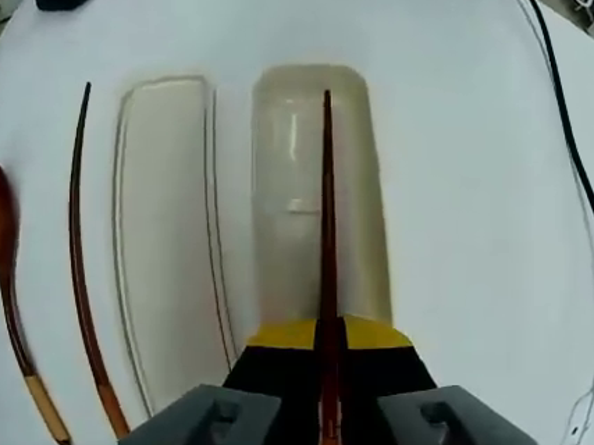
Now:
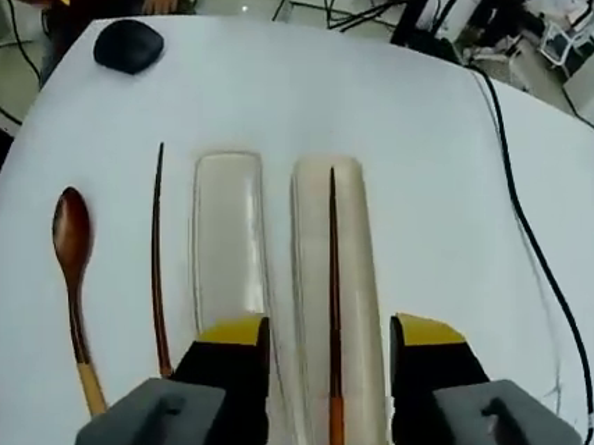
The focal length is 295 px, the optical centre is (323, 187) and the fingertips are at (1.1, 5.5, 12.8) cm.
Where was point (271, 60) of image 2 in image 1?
out of view
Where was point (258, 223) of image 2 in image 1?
[203, 169]
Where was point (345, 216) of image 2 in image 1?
[341, 153]
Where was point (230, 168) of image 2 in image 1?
[167, 99]
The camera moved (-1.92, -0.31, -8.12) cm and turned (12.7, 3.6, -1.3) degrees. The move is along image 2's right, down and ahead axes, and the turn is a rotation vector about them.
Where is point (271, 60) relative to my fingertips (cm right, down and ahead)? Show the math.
Same point in image 1: out of view, so can't triangulate
Estimated depth ≈ 28.9 cm
Right of the camera ≈ -5.4 cm
Down from the camera ≈ -13.5 cm
Offset = (right, down, depth) − fingertips = (-5.4, -13.5, 28.9) − (1.1, 5.5, 12.8) = (-6.5, -19.0, 16.1) cm
If I closed now, would that point be between the fingertips? no
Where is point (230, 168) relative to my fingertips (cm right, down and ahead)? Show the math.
Same point in image 1: (167, 99)
Lens distortion: too large to triangulate
Estimated depth ≈ 22.2 cm
Right of the camera ≈ -7.3 cm
Down from the camera ≈ -1.5 cm
Offset = (right, down, depth) − fingertips = (-7.3, -1.5, 22.2) − (1.1, 5.5, 12.8) = (-8.4, -7.0, 9.4) cm
If I closed now, would that point be between the fingertips? no
